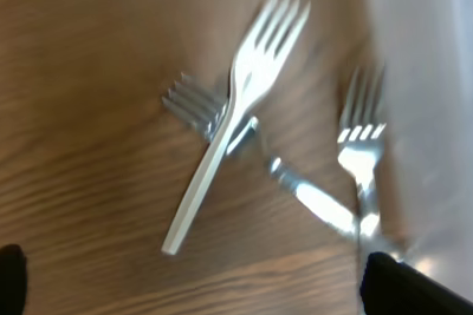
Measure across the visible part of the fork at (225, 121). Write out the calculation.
Physical size: about 15.9 cm
Edges: (166, 234), (289, 3)
Size in the image = sqrt((289 - 166)^2 + (234 - 3)^2) = 262 px
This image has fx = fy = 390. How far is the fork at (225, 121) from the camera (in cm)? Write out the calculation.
Depth = focal length * physical size / size in the image = 390 * 15.9 / 262 = 23.7 cm
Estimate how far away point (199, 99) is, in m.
0.231
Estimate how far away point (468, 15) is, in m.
0.216
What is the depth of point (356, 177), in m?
0.235
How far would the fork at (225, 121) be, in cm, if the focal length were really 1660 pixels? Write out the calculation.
Depth = focal length * physical size / size in the image = 1660 * 15.9 / 262 = 100.7 cm
